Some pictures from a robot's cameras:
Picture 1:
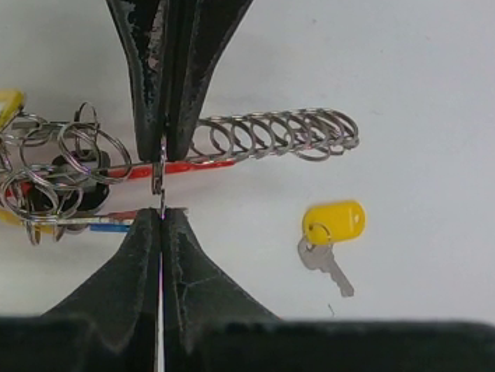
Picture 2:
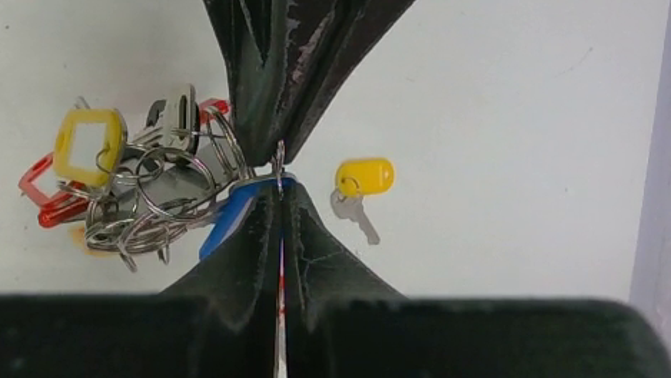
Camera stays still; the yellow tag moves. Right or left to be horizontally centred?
right

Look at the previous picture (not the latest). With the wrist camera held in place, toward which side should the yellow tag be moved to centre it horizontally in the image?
left

